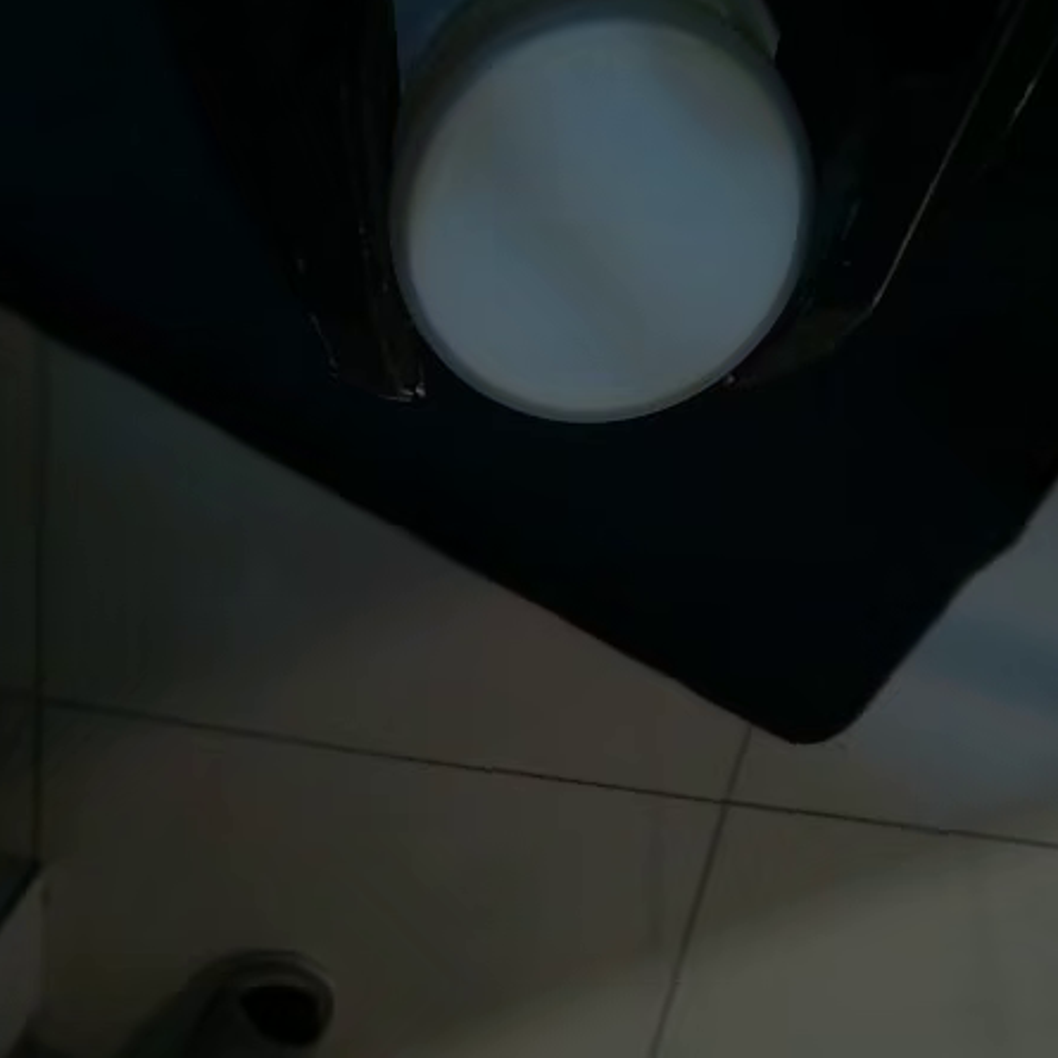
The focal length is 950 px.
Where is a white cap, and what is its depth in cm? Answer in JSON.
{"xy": [600, 203], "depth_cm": 6.9}
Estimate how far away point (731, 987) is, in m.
0.897
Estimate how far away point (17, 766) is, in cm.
85.1
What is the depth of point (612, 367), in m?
0.077
